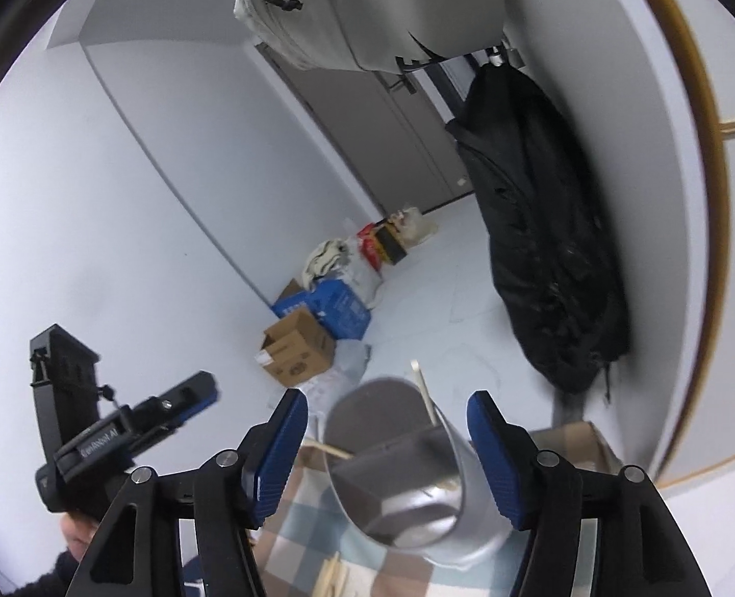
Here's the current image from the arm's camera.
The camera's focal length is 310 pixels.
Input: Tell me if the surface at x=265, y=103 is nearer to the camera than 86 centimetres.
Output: no
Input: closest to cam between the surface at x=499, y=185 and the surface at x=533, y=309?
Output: the surface at x=499, y=185
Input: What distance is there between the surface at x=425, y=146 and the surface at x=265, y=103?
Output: 122.5 centimetres
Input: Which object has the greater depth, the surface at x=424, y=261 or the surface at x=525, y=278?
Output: the surface at x=424, y=261
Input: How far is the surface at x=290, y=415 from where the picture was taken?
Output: 10.0 centimetres
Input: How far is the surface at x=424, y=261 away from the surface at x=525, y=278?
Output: 146.9 centimetres
